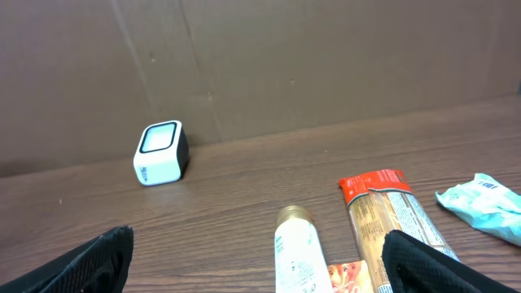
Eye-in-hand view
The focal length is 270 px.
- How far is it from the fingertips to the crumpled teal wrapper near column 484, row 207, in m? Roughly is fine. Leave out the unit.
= 0.30
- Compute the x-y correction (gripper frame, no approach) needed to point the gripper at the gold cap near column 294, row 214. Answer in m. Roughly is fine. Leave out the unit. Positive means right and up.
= (0.04, -0.12)
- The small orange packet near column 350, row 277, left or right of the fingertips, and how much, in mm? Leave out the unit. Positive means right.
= 83
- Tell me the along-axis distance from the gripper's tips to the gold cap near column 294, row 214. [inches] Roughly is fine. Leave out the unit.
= 6
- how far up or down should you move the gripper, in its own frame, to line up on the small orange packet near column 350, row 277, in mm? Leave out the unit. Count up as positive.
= -137
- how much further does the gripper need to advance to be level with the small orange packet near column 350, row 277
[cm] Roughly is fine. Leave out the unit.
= 10
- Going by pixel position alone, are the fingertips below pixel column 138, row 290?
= no
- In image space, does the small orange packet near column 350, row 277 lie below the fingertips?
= yes
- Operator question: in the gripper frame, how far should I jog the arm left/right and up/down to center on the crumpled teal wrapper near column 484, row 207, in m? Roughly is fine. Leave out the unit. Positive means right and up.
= (0.24, -0.10)
